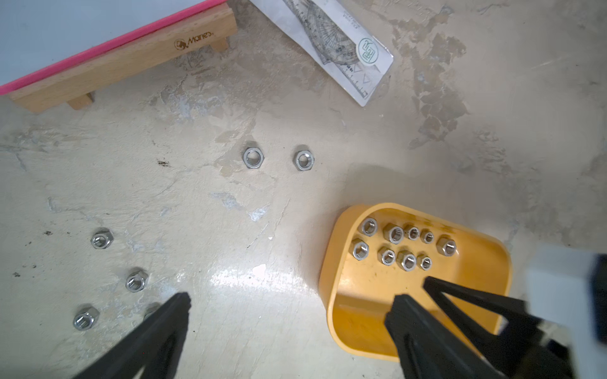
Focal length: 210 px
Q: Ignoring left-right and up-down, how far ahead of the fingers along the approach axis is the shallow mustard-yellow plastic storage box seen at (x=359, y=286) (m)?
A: 0.143 m forward.
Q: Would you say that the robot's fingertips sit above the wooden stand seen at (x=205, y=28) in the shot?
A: No.
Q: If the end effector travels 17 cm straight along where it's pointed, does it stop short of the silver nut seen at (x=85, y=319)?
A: No
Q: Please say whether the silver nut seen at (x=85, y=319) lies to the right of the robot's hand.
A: No
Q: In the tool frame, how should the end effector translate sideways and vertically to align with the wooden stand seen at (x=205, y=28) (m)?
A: You'd move 0.080 m left and 0.119 m up.
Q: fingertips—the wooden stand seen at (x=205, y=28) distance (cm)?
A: My estimate: 22.0 cm.
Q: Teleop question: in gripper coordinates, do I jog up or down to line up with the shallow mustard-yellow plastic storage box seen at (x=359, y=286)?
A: Go down.
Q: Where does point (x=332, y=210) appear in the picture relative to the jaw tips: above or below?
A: In the picture, point (x=332, y=210) is above the jaw tips.
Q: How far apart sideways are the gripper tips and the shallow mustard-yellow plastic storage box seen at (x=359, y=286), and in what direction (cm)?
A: I'd say 9.1 cm right.
